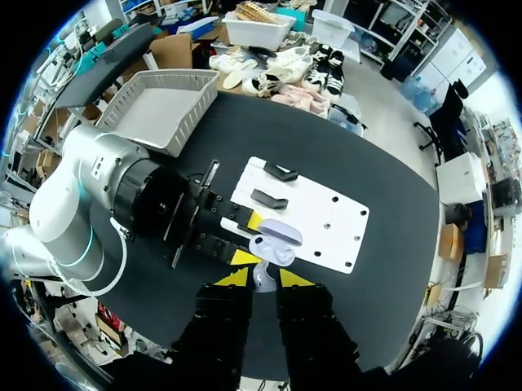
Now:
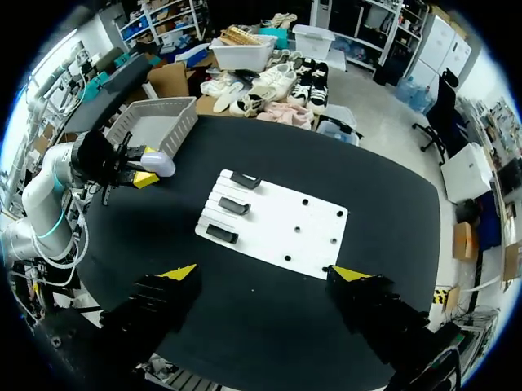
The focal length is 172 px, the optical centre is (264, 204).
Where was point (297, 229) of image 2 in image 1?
[327, 226]
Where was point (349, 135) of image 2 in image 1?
[355, 126]
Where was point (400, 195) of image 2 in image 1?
[411, 199]
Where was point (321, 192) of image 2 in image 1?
[348, 190]
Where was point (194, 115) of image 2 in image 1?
[214, 91]
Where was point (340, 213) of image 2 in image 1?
[364, 212]
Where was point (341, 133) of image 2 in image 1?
[347, 123]
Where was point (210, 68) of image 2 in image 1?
[216, 42]
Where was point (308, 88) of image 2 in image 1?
[325, 75]
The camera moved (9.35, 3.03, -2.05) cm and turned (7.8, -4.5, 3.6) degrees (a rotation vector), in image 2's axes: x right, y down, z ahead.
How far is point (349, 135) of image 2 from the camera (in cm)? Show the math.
In image 1: (355, 126)
Lens distortion: too large to triangulate
Estimated depth ≈ 106.4 cm
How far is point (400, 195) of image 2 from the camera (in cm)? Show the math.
In image 1: (411, 199)
Lens distortion: too large to triangulate
Estimated depth ≈ 36.4 cm
